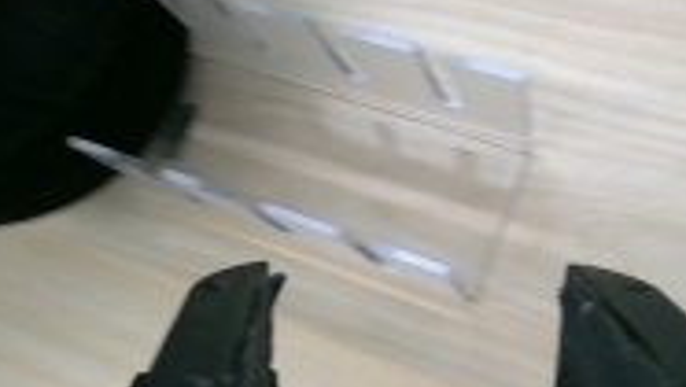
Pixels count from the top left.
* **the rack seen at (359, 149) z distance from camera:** 0.329 m
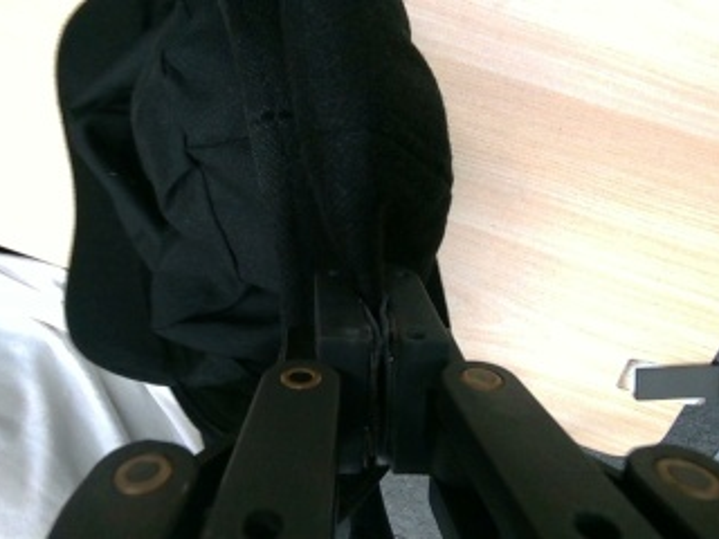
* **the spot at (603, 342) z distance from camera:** 0.298 m
